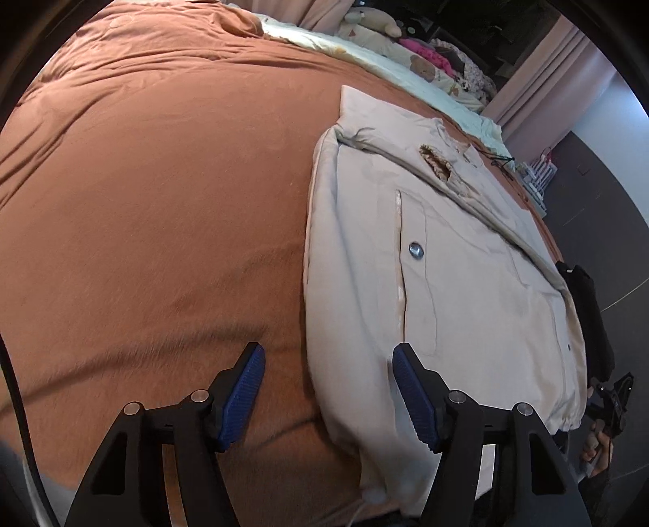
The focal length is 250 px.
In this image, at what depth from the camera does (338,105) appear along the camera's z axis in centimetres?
33.4

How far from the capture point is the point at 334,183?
179 millimetres

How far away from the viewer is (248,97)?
0.244m

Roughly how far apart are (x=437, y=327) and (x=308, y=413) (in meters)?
0.105

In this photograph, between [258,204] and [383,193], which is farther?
[383,193]

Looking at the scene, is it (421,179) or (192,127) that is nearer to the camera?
(192,127)

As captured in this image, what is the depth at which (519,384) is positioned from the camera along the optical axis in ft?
0.538

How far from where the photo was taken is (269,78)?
31.0cm

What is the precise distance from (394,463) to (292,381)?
64 millimetres

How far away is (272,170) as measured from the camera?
18.1 centimetres

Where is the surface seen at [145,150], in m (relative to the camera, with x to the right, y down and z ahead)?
(-0.145, -0.103, 0.139)

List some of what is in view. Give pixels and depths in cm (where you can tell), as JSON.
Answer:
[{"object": "dark garment", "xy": [592, 316]}, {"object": "round metal snap", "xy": [416, 250], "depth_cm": 19.1}, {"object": "rust-orange bedspread", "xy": [162, 203], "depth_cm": 12.6}]

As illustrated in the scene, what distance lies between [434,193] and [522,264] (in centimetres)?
22.1

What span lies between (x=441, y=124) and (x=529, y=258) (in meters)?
0.420

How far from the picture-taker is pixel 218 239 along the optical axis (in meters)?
0.131

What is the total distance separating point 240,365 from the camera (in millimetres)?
89

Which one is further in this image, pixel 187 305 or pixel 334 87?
pixel 334 87

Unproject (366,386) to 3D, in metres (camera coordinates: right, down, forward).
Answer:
(0.018, 0.048, 0.104)
